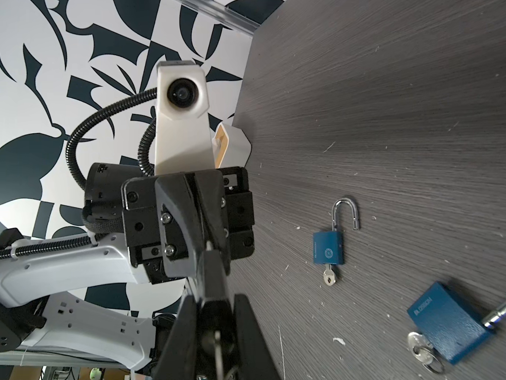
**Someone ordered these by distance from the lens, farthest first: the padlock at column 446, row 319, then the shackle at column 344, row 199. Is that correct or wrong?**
wrong

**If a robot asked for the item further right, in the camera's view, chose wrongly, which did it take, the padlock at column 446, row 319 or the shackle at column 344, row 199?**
the shackle

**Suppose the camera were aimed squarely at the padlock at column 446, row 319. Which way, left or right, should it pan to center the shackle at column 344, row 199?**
left

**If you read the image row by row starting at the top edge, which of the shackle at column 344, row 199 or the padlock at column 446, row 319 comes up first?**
the shackle

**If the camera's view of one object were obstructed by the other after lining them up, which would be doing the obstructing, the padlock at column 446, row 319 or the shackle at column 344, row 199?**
the padlock

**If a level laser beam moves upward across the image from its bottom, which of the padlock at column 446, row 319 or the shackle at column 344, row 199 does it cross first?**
the padlock

